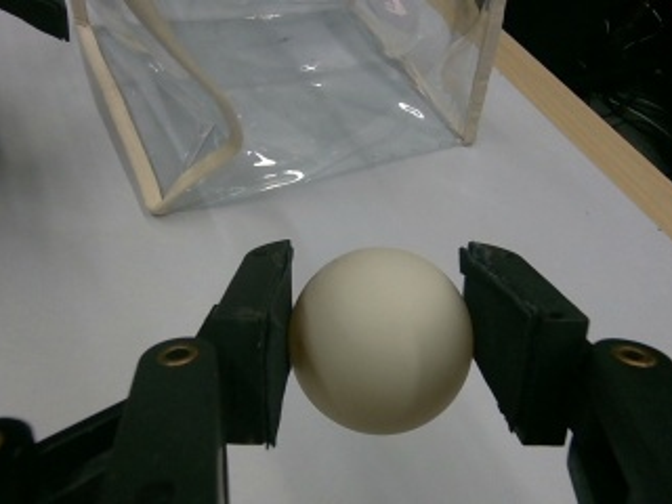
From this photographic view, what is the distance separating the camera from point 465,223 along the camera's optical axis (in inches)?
12.23

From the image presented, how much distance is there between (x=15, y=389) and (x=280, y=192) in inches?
6.84

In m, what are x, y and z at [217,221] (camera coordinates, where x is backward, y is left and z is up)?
(-0.276, 0.071, 0.018)

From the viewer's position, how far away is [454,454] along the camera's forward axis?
0.22 meters

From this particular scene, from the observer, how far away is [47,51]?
33.6 centimetres

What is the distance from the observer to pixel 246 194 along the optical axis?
292 mm

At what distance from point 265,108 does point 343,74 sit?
84 millimetres

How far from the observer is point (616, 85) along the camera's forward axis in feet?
5.31

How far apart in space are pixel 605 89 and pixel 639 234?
156.6 centimetres

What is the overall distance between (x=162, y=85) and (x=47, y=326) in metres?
0.20

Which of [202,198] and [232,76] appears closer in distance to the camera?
[202,198]

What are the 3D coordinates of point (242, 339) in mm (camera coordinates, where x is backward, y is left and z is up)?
(-71, 15, -14)

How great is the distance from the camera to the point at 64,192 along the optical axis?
0.882 feet

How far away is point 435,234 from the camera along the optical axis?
30.0 centimetres

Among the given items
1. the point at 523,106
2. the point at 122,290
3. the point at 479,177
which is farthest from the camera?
the point at 523,106

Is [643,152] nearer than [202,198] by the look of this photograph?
No

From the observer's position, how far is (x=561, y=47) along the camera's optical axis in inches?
55.81
